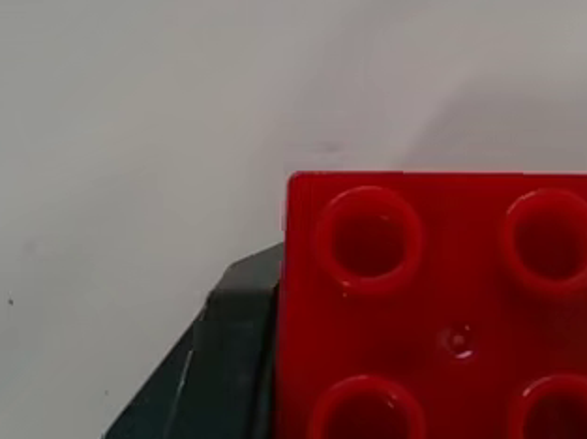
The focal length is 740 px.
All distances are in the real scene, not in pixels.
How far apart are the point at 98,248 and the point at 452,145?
5.6 cm

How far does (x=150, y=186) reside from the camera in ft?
0.391

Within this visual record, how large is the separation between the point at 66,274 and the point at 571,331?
0.255 feet

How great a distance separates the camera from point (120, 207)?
119 millimetres

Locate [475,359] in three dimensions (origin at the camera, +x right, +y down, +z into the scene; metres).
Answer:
(0.016, 0.013, 0.066)

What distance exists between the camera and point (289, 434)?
67 mm

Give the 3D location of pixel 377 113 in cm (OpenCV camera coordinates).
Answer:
(1.3, -1.7, 11.7)

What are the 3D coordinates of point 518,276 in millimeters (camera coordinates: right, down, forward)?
(20, 5, 66)

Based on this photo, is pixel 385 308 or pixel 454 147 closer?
pixel 385 308

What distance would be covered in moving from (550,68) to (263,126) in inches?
1.85

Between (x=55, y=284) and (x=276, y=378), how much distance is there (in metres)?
0.058

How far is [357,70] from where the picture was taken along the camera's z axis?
0.120m

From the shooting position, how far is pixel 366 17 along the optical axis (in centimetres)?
12.3

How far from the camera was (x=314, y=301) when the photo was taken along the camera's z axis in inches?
2.75

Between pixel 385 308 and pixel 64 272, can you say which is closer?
pixel 385 308

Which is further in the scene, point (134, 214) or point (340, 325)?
point (134, 214)

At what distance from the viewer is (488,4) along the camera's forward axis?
120 millimetres

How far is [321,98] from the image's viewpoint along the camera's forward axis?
12.0cm

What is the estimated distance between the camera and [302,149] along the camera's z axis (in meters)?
0.117
